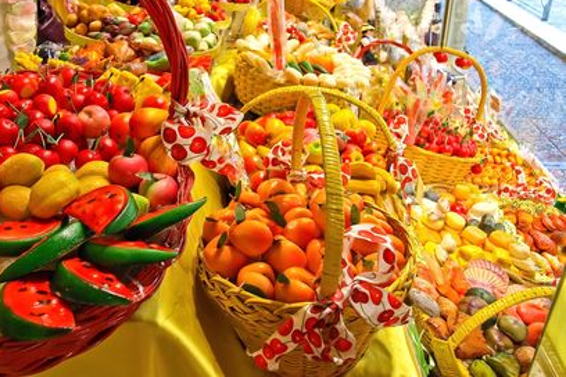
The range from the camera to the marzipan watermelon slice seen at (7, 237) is 0.61 meters.
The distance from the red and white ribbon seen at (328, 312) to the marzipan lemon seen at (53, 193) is 0.24 meters.
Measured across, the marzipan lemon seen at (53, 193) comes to 0.03 meters.
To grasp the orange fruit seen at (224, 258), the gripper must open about 0.04 meters.
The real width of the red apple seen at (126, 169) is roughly 0.04 meters.
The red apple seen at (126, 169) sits 0.69 meters from the camera.
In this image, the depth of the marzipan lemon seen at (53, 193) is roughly 0.64 meters.
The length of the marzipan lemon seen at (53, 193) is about 0.05 meters.
